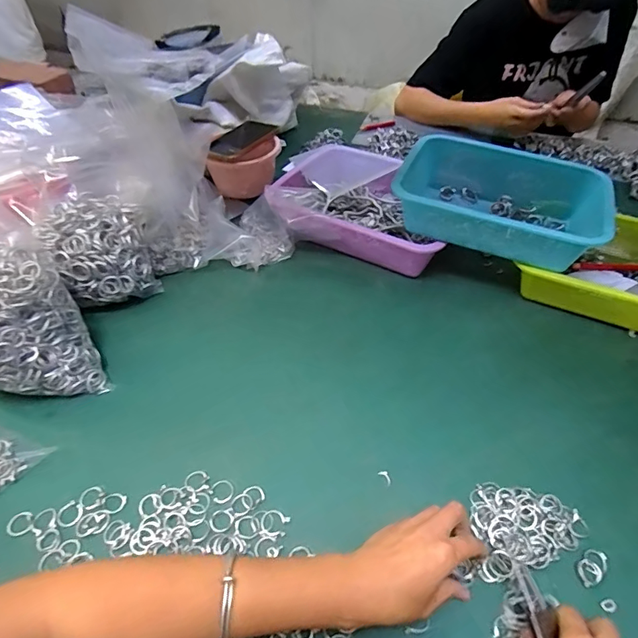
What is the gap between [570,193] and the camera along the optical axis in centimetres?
62.6

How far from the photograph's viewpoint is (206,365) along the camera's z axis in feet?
1.885

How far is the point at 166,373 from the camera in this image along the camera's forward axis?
1.851 ft

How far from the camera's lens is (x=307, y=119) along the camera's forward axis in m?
1.055

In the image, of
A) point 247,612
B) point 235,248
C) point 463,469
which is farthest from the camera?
point 235,248

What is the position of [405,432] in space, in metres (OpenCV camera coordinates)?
(0.098, 0.129, 0.501)

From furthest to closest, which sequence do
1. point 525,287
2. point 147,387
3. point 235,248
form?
1. point 235,248
2. point 525,287
3. point 147,387

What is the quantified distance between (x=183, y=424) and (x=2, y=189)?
52.0 cm

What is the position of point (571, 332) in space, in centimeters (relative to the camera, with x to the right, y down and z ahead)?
(33.5, 1.7, 58.6)

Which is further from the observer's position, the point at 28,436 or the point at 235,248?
the point at 235,248

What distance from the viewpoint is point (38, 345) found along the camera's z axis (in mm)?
495

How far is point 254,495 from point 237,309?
10.93 inches

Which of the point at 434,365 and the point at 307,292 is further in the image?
the point at 307,292

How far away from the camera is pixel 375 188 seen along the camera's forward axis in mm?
800

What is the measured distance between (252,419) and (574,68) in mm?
1062

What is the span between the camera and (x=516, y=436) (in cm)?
48.7

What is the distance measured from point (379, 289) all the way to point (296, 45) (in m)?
1.705

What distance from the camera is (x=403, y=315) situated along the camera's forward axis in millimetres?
614

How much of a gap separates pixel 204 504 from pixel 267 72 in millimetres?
840

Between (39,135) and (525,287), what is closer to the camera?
(525,287)

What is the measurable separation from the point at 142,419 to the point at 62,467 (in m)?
0.092

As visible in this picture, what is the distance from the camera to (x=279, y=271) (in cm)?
70.0

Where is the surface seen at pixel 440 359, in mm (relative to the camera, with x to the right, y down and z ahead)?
(155, 52, 563)
